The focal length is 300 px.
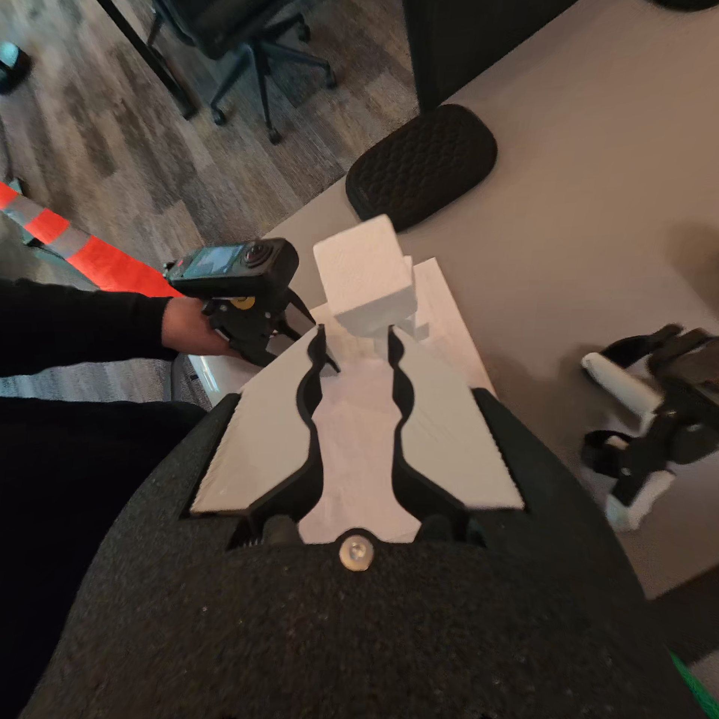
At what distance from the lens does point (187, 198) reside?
5.231ft

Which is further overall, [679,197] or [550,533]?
[679,197]

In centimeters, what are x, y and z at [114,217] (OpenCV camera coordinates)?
(-137.9, -79.8, 169.4)

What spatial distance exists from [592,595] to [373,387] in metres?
0.306

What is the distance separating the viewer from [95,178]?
5.893 ft

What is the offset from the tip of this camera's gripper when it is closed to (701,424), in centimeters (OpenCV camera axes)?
(21.3, 5.5, 3.4)

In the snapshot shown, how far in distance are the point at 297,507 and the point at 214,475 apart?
0.021 meters

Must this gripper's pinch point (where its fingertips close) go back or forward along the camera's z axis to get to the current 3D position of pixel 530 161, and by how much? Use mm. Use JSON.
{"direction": "forward", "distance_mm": 212}

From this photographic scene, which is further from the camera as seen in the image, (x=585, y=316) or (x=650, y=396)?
(x=585, y=316)

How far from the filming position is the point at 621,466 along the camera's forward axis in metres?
0.227

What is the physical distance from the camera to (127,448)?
0.278 metres

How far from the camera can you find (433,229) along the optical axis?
1.241ft

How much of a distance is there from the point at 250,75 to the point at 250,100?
6.79 inches

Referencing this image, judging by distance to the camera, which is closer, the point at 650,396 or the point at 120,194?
the point at 650,396

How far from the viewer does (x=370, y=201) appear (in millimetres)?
384

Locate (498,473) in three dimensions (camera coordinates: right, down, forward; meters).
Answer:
(0.032, 0.026, 0.069)

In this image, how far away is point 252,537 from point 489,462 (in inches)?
2.20

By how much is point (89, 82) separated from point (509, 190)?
304.6cm

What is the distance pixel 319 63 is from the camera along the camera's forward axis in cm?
142.3

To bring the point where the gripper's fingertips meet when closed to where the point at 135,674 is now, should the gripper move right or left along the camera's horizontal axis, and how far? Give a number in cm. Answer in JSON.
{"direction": "left", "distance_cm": 2.9}

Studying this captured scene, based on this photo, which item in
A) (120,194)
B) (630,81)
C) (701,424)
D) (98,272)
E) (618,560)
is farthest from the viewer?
(120,194)

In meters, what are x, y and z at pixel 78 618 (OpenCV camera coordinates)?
(-0.044, 0.040, 0.047)

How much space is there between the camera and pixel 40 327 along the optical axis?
0.261 meters

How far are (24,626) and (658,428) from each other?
1.316 ft

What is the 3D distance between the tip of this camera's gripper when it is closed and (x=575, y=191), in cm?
35.9

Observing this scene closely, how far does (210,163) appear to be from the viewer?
1605 millimetres

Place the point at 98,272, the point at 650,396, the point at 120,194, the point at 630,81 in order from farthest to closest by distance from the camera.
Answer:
the point at 120,194 > the point at 98,272 > the point at 630,81 > the point at 650,396
